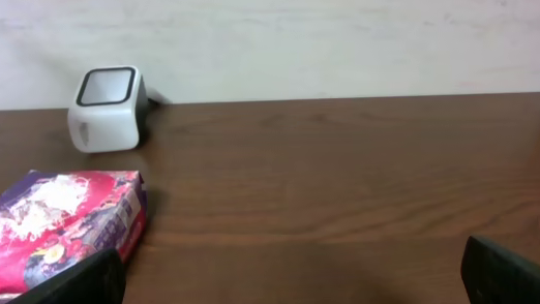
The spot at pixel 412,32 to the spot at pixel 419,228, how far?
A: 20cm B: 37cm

B

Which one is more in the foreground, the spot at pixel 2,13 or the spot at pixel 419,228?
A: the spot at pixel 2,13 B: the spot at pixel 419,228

B

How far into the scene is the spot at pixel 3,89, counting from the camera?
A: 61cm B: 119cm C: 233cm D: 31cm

A

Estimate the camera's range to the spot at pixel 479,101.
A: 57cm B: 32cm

A

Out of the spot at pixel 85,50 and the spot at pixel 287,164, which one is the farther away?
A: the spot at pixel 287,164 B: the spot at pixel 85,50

B

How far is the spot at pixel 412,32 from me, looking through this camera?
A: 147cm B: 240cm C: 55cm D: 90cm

C

